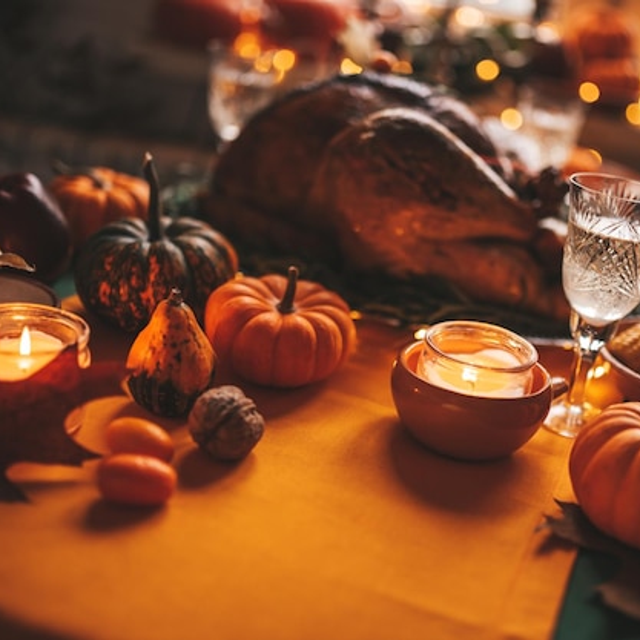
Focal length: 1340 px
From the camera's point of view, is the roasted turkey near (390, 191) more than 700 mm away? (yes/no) Yes.
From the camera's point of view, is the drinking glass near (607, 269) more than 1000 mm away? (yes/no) No.
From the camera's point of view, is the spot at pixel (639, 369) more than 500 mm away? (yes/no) Yes.
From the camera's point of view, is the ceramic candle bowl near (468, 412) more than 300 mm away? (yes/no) Yes.
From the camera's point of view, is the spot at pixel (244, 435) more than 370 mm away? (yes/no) Yes.
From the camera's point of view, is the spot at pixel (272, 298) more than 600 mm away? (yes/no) Yes.
